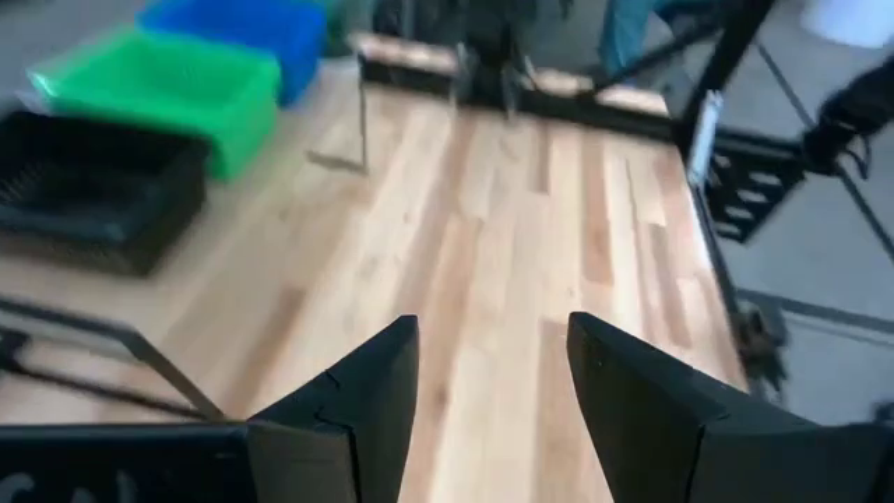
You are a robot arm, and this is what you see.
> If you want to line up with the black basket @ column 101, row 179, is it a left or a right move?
left
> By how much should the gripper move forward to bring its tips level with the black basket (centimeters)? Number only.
26.8
